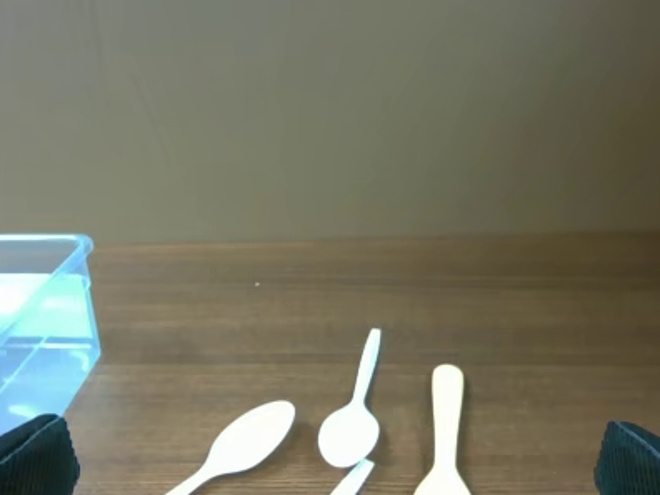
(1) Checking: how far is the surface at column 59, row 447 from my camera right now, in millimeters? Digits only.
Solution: 91
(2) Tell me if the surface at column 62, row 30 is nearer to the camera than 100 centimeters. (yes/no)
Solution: yes
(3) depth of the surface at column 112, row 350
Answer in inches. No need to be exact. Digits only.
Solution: 17
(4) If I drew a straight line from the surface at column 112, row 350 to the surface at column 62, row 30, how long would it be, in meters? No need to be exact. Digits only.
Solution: 0.32
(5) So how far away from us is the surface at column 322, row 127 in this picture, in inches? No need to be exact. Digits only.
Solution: 23
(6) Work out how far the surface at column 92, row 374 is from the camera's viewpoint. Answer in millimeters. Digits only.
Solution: 414
